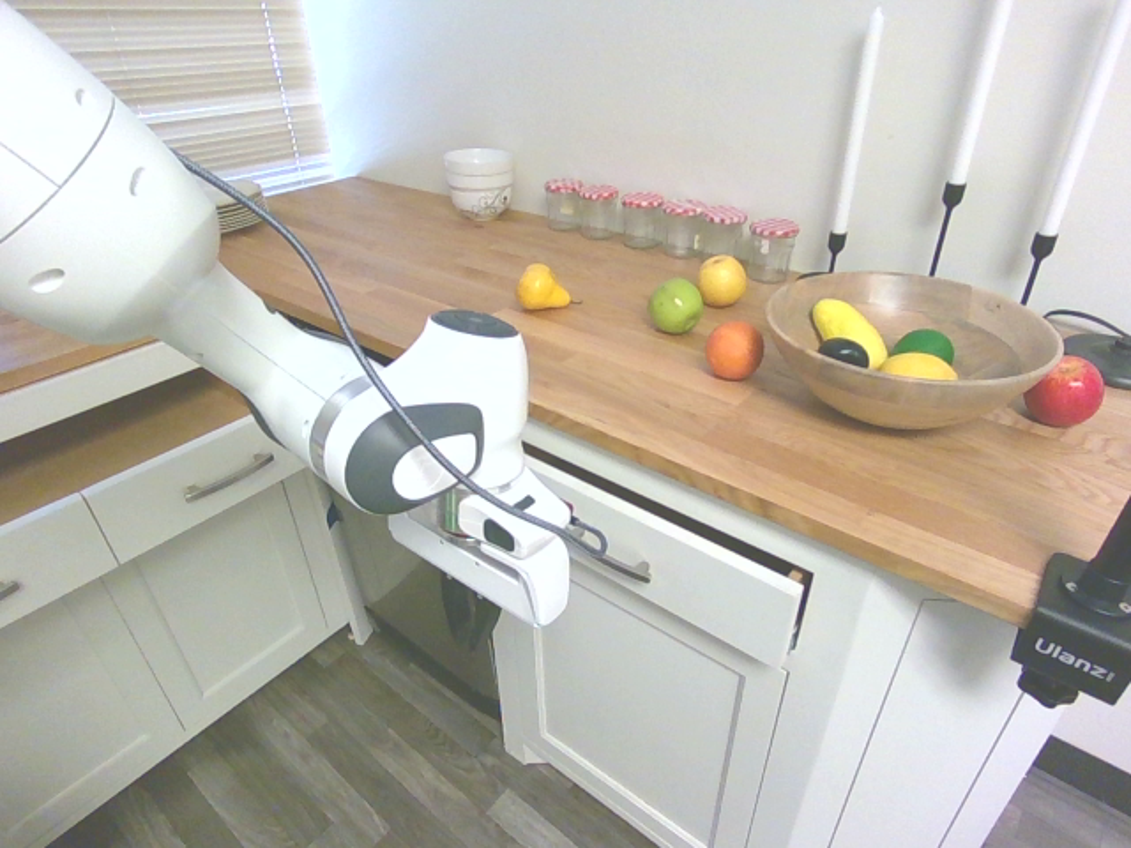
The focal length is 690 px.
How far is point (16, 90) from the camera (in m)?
0.254
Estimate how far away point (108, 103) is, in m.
0.289
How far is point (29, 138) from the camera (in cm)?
25.9
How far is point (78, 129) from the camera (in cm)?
27.2
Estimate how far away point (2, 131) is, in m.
0.252
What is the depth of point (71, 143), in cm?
27.0
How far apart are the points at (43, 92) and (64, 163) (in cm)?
2.5
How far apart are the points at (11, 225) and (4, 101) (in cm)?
4.4
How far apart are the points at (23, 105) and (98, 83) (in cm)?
4.1
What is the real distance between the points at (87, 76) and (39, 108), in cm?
3.4
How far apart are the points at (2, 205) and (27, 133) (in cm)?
2.9
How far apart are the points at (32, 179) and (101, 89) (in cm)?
5.5
